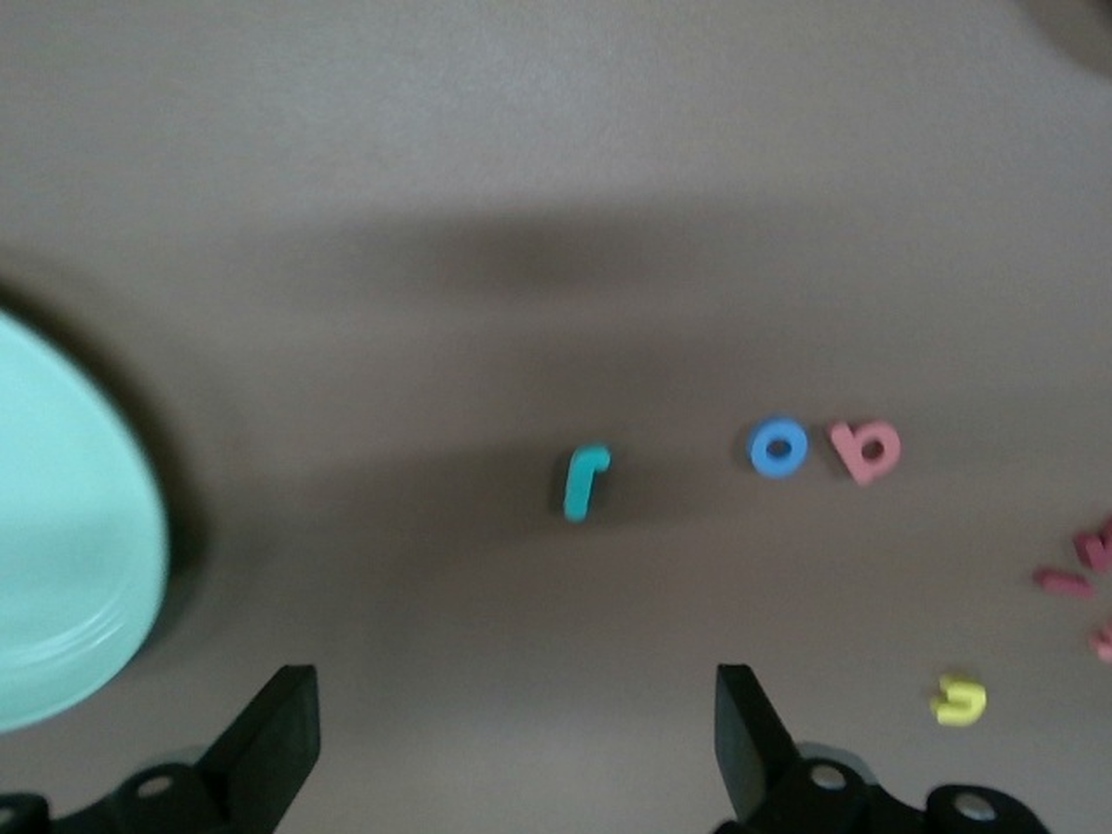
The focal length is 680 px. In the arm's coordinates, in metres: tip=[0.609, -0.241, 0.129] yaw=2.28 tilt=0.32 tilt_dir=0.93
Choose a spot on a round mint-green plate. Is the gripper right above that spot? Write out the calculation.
Round mint-green plate: at (82, 516)
Where the gripper would land: (513, 454)
Error right in the image ≈ -0.175 m
Error up in the image ≈ -0.016 m
Image right, in the arm's axes = (cos(yaw), sin(yaw)) = (cos(2.28), sin(2.28)) = (-0.651, 0.759)
Image up, in the arm's axes = (-sin(yaw), cos(yaw)) = (-0.759, -0.651)
Move = error right · image right + error up · image up = -0.175 · (-0.651, 0.759) + (-0.016) · (-0.759, -0.651) = (0.126, -0.122) m
Goal = tip + move = (0.609, -0.241) + (0.126, -0.122) = (0.735, -0.363) m
Length of the move = √(0.126² + (-0.122)²) = 0.175 m
Lined up (within 0.02 m)? 0.175 ≥ 0.02, so no
